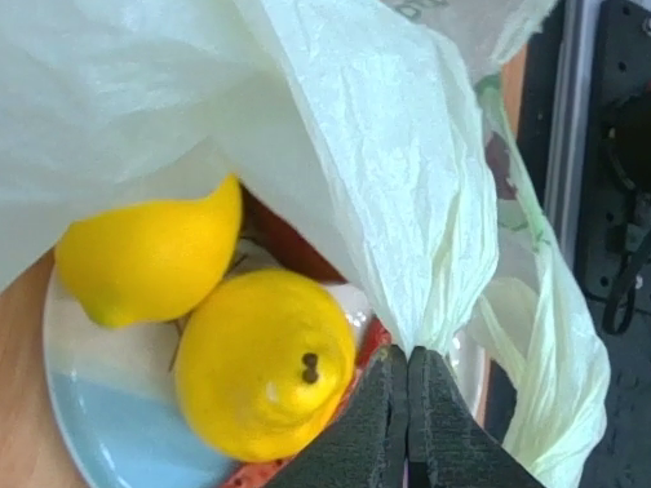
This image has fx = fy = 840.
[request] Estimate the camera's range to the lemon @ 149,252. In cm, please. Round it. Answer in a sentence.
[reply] Looking through the camera, the lemon @ 149,252 is about 31cm away.
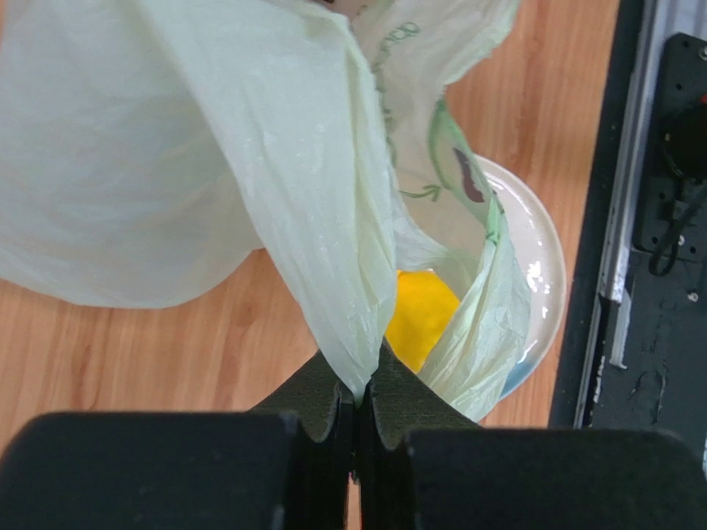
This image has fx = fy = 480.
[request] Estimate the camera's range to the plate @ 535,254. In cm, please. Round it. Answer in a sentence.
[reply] Looking through the camera, the plate @ 535,254 is about 39cm away.
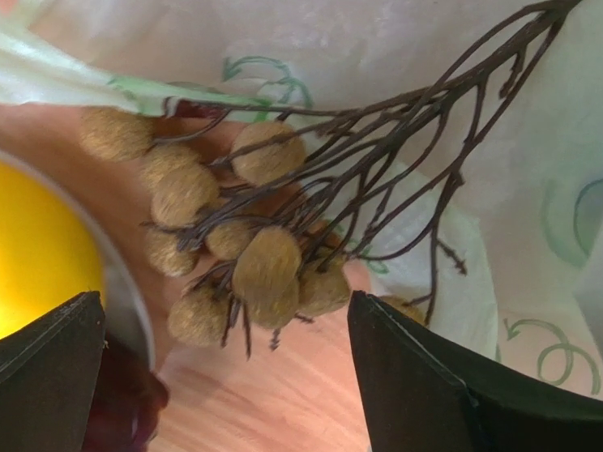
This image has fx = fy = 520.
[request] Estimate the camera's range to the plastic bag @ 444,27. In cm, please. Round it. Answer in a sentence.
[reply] Looking through the camera, the plastic bag @ 444,27 is about 19cm away.
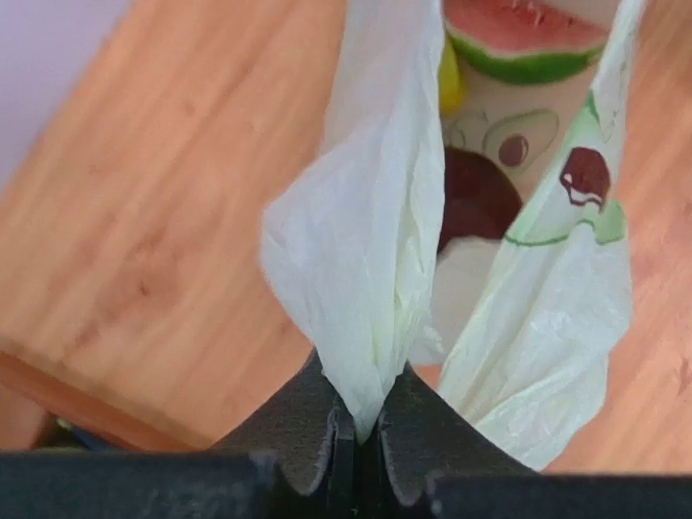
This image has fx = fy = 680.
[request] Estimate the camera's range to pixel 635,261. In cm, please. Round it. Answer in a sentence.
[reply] Looking through the camera, pixel 635,261 is about 45cm away.
